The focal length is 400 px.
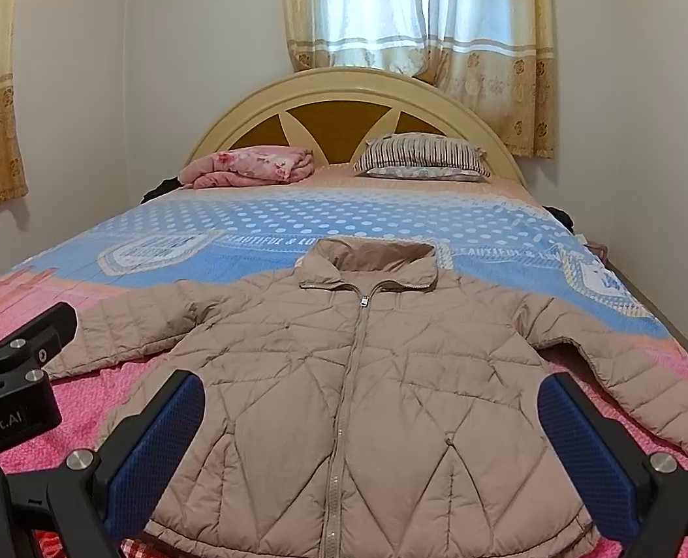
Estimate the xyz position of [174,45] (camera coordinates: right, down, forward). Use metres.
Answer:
(-1.092, -1.436, 2.047)

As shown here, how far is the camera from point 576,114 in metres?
1.807

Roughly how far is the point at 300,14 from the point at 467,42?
0.927 metres

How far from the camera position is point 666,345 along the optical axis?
1.708 feet

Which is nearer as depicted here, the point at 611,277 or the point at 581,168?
the point at 611,277

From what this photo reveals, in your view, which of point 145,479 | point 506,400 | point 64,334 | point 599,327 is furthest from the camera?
point 599,327

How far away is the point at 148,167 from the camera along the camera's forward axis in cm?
238.0

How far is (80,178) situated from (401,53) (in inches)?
77.88

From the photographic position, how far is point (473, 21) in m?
1.711

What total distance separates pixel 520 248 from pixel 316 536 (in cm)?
84.3

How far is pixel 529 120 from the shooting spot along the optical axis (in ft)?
5.958

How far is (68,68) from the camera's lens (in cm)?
165.3

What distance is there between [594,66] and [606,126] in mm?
349

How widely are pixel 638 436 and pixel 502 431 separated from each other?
7.19 inches

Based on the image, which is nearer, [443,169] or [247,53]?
[443,169]

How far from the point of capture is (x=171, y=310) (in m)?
0.583

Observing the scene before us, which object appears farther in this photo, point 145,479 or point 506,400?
point 506,400

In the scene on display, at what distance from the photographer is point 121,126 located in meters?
2.240

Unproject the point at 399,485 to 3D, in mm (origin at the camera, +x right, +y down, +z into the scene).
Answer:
(46, 180, 314)

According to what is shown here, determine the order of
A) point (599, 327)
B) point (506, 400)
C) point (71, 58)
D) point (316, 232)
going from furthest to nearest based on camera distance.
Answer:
point (71, 58), point (316, 232), point (599, 327), point (506, 400)

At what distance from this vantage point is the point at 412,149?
1.789 metres

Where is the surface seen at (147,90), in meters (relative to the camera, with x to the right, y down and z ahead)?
(-1.306, -1.203, 2.182)

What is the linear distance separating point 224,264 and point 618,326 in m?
0.815
